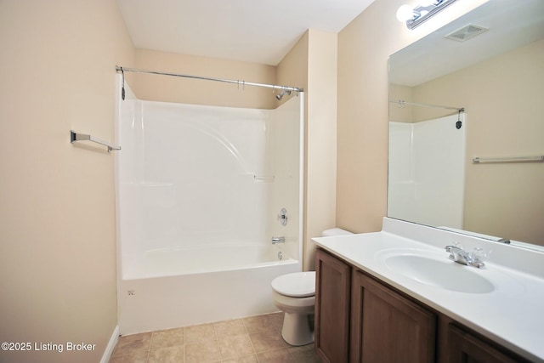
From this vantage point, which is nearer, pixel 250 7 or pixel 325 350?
pixel 325 350

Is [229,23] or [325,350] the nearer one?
[325,350]

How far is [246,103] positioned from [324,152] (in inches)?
53.1

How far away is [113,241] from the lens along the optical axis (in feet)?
6.09

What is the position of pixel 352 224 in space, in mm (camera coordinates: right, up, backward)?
(696, -368, -2113)

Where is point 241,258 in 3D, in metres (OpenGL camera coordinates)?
(-0.35, -0.90, -2.85)

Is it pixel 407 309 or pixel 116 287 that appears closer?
pixel 407 309

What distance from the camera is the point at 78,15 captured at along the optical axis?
4.15ft

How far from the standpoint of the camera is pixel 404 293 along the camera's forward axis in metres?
0.94

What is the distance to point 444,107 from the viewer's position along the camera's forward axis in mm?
1359

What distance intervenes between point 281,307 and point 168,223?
1650 mm

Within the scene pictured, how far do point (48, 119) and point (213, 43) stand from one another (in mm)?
1983

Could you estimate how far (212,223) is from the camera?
2906 millimetres

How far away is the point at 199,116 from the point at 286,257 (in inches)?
72.9

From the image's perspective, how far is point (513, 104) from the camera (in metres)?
1.07

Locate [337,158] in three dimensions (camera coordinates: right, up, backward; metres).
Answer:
(0.62, 0.22, -2.30)

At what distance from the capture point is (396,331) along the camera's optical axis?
949 millimetres

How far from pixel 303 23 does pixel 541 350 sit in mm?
2406

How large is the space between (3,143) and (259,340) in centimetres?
187

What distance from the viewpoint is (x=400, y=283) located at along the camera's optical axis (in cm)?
94

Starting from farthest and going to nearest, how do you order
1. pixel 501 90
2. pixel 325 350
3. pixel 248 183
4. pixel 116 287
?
1. pixel 248 183
2. pixel 116 287
3. pixel 325 350
4. pixel 501 90

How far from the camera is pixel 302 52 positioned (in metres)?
2.37

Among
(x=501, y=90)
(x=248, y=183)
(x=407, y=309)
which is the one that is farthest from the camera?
(x=248, y=183)
